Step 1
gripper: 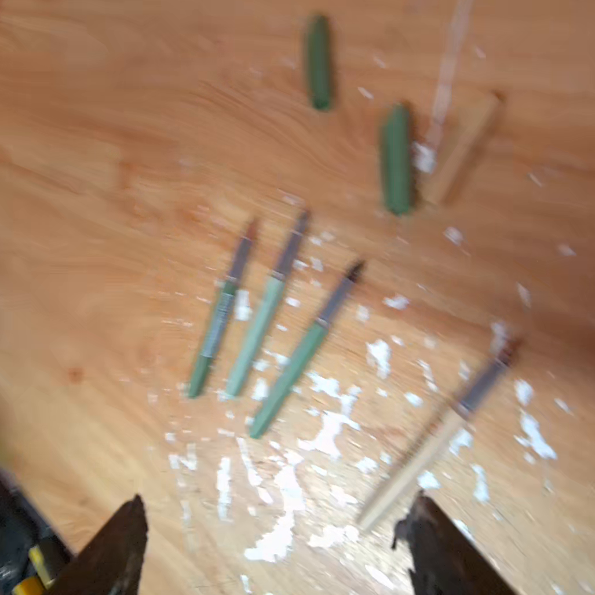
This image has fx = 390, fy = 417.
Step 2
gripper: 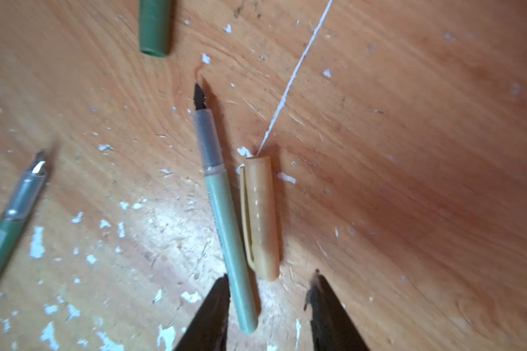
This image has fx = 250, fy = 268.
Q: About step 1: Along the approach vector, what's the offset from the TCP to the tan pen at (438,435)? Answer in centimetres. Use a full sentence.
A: The gripper's remaining advance to be level with the tan pen at (438,435) is 9.0cm.
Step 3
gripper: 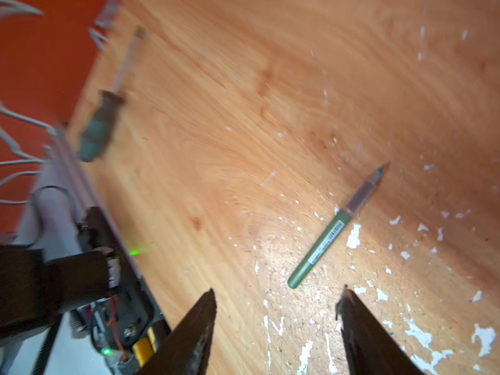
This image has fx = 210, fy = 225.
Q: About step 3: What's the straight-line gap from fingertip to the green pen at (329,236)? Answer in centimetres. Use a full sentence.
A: The green pen at (329,236) sits 8.9cm from the gripper's fingertips.
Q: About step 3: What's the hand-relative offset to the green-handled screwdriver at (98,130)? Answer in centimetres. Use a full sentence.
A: Along the gripper's own axes, the green-handled screwdriver at (98,130) is offset from the fingertips by 27.6cm left, 1.2cm up and 25.3cm forward.
